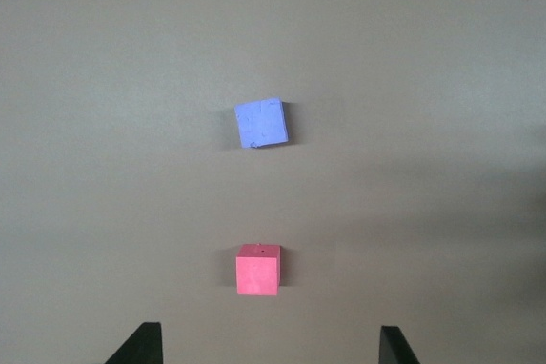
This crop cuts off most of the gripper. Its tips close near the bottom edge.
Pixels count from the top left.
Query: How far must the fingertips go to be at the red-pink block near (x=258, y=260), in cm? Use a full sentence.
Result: The Euclidean distance from the gripper fingertips to the red-pink block near (x=258, y=260) is 37.4 centimeters.
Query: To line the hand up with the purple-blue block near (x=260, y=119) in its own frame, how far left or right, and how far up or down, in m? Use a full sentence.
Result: The in-plane displacement from the gripper axis to the purple-blue block near (x=260, y=119) amounts to 0.036 meters to the left and 0.150 meters up.
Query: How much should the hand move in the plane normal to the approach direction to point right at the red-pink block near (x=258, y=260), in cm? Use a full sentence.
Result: The sideways and vertical offset from the gripper's axis to the red-pink block near (x=258, y=260) is 4.2 centimeters to the left and 4.8 centimeters down.
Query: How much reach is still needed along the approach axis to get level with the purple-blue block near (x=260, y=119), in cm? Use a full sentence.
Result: Along the gripper's pointing direction, the purple-blue block near (x=260, y=119) lies ahead of the fingertips by 34.5 centimeters.
